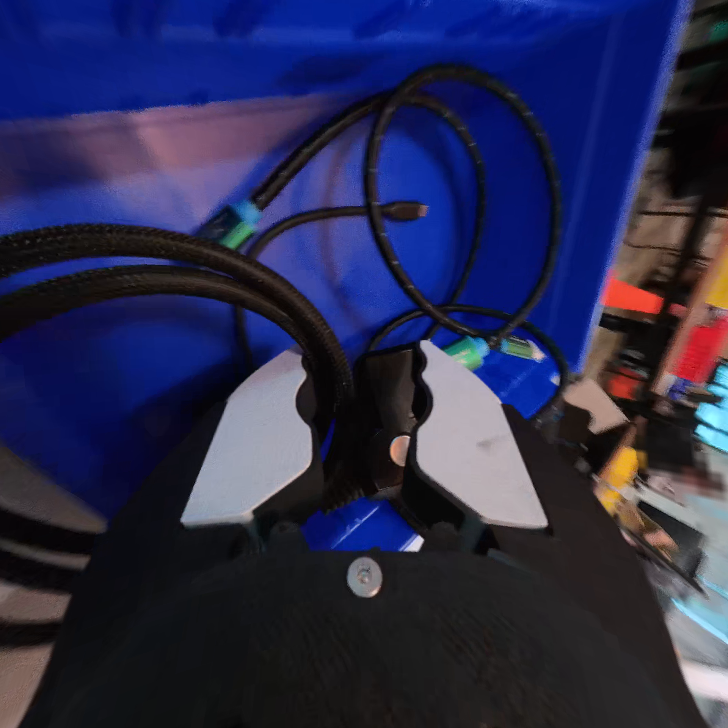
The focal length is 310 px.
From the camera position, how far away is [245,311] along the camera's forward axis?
163mm

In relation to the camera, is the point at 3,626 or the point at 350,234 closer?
the point at 3,626

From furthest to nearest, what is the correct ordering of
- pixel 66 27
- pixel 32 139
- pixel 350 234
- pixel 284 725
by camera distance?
1. pixel 350 234
2. pixel 32 139
3. pixel 66 27
4. pixel 284 725

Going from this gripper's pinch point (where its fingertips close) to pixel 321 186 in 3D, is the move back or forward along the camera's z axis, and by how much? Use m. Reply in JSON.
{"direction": "forward", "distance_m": 0.020}

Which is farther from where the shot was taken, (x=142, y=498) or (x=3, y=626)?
(x=3, y=626)

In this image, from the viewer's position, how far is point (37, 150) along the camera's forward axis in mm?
102

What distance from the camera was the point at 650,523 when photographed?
3014 mm

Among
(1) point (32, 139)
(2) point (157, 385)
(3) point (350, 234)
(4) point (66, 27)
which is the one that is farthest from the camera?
(3) point (350, 234)

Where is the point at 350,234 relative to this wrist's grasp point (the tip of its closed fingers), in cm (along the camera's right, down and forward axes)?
(-0.8, -7.1, 4.2)

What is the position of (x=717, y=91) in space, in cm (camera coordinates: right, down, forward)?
(139.2, -107.4, 120.2)

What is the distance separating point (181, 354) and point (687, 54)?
6.265 feet

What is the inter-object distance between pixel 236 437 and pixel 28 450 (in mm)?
122

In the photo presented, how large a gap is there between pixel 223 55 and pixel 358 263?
0.117 m

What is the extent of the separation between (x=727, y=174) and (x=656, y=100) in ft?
4.853

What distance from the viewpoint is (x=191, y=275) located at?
9.2 centimetres

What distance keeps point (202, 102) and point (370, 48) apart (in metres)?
0.067

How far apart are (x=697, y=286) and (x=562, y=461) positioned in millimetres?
1758

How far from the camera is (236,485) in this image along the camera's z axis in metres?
0.068

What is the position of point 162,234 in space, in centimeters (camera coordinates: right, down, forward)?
(-5.7, -3.6, 8.6)

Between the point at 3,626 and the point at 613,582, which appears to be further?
the point at 3,626

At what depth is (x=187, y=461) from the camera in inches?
2.89

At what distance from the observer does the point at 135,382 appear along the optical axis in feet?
0.474

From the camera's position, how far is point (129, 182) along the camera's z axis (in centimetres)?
11.8

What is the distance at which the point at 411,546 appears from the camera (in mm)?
162

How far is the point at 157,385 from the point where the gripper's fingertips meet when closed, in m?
0.104

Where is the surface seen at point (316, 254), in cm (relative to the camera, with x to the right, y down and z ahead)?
(-2.7, -6.3, 17.7)

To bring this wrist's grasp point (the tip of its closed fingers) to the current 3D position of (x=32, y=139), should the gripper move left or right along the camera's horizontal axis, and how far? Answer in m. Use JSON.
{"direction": "left", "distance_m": 0.109}
